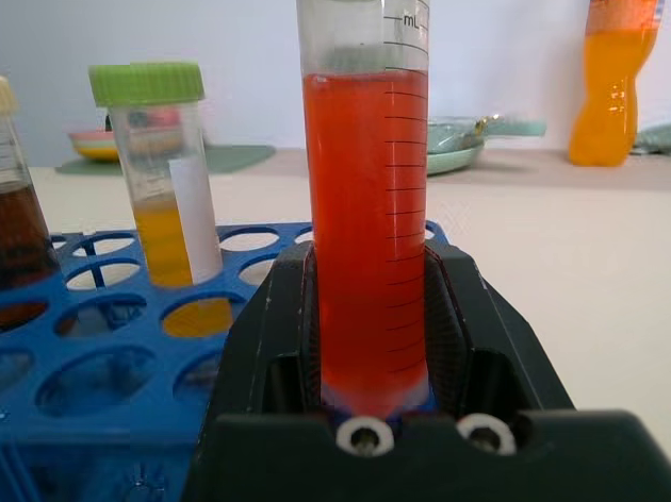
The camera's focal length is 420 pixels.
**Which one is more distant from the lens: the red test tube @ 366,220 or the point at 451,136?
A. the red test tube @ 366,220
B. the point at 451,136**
B

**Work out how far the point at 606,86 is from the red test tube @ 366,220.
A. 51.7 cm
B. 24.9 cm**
A

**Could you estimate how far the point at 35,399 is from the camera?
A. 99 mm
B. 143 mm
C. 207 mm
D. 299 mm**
A

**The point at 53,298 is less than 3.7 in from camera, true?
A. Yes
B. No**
B

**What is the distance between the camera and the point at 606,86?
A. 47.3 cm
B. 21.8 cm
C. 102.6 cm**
A

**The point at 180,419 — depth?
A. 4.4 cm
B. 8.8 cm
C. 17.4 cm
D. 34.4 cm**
B

